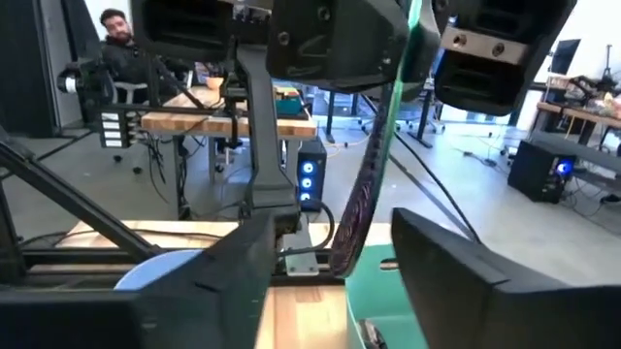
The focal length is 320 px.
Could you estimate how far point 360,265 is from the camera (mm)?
Approx. 414 mm.
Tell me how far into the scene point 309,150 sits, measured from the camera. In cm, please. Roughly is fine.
Approx. 230 cm.
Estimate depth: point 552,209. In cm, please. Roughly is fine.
Approx. 281 cm.
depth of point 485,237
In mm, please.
Approx. 2303 mm.
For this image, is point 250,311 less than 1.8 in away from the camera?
No.
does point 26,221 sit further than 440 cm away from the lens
No.
